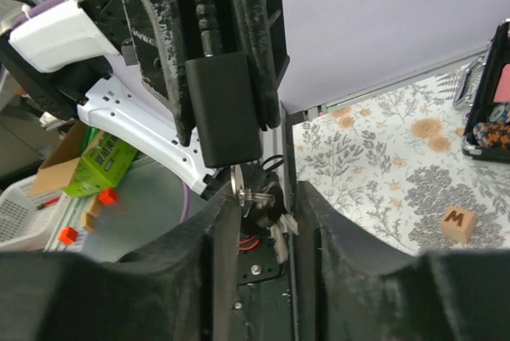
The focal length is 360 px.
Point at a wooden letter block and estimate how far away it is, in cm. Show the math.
Location: (458, 223)
Edge pixels: (451, 239), (463, 209)
Apparent size = sqrt((463 - 451)^2 + (239 - 209)^2) = 32 px
True size: about 4.0 cm
Distance from the camera = focal length * true size / apparent size = 360 * 4.0 / 32 = 45.0 cm
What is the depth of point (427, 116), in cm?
59.8
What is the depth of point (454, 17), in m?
0.678
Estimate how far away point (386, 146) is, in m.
0.591
